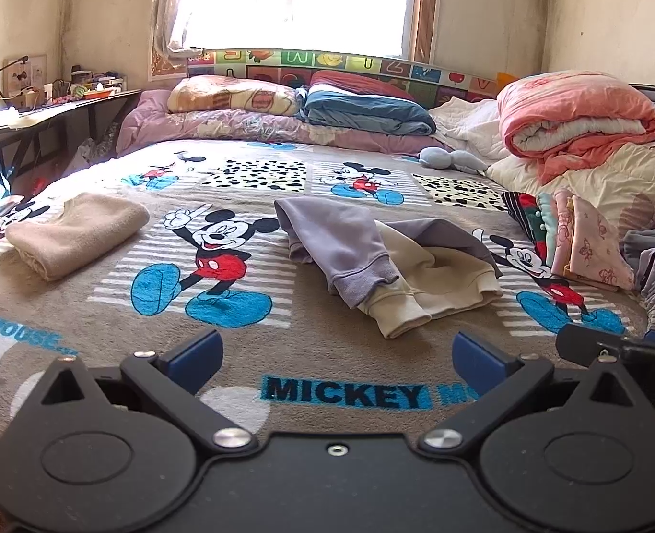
What depth does the camera see the surface at (585, 254) at? Round it. Answer in a sentence.
Answer: The camera sees the surface at (585, 254) at a depth of 0.6 m.
What is the true 3D distance from the surface at (41, 314) to the surface at (358, 126)? Round it. Answer in a sentence.
Answer: From the surface at (41, 314) to the surface at (358, 126) it is 1.3 m.
Find out if the surface at (358, 126) is farther than 0.6 m from the camera
Yes or no?
Answer: yes
How far is the surface at (114, 137) from where the picture was taken? Round it. Answer in a sentence.
Answer: Relative to the camera, the surface at (114, 137) sits at a depth of 1.5 m.
Please determine whether the surface at (124, 85) is closer to the camera than the surface at (328, 439). Yes or no?
Answer: no
Along the viewing direction, how far away is the surface at (41, 314)? Round it. Answer in a sentence.
Answer: The z-distance from the camera to the surface at (41, 314) is 0.4 m.
What distance separates the surface at (569, 20) from the camera? Round it. Answer in a sentence.
Answer: From the look of it, the surface at (569, 20) is 1.2 m from the camera.
Tell me the distance between the surface at (114, 137) and the surface at (569, 20). Round it. Answer in a sentence.
Answer: The segment joining the surface at (114, 137) and the surface at (569, 20) has a length of 2.5 m.
